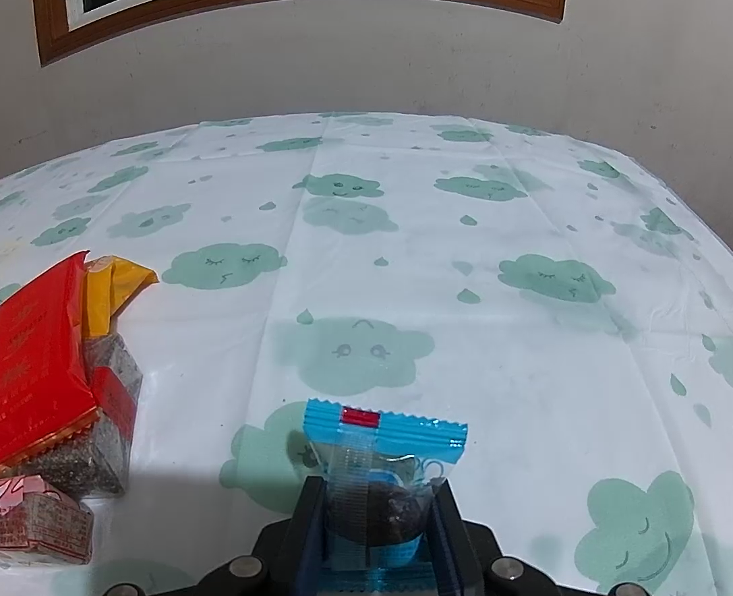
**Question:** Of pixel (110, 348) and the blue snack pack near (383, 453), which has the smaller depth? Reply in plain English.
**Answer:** The blue snack pack near (383, 453) is closer.

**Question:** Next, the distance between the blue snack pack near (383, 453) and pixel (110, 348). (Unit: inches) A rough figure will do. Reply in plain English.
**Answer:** Just about 4 inches.

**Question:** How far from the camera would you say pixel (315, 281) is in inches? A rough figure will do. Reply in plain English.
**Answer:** Estimated at 8 inches.

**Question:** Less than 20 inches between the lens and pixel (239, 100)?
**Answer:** no

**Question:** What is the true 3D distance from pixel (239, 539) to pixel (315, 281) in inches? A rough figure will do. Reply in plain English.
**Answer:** The distance is about 5 inches.

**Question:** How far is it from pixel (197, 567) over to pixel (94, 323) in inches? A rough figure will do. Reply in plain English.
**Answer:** My estimate is 5 inches.

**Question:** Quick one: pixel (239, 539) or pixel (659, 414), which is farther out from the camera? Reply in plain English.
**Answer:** Pixel (659, 414) lies farther out.

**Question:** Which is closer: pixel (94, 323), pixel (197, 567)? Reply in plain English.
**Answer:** Pixel (197, 567) is the nearer one.

